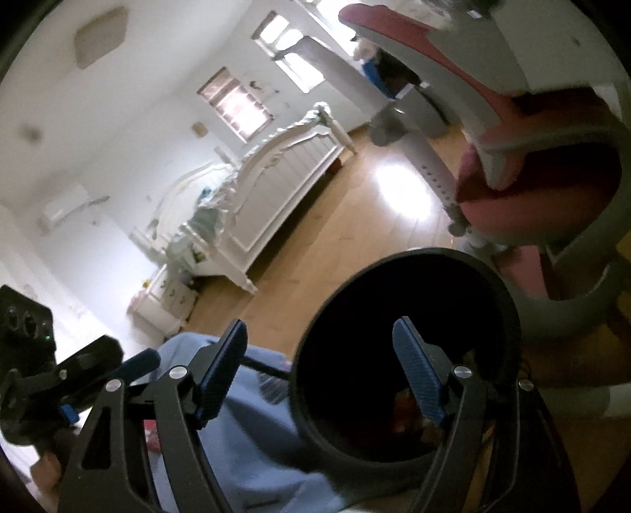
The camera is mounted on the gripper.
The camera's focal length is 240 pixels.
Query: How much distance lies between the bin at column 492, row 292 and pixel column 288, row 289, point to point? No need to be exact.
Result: 128 centimetres
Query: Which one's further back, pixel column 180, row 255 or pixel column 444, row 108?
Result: pixel column 180, row 255
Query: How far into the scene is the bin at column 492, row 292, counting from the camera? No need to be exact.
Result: 20 centimetres
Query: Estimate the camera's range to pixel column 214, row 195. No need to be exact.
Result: 149 centimetres
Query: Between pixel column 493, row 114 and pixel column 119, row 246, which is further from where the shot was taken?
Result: pixel column 119, row 246
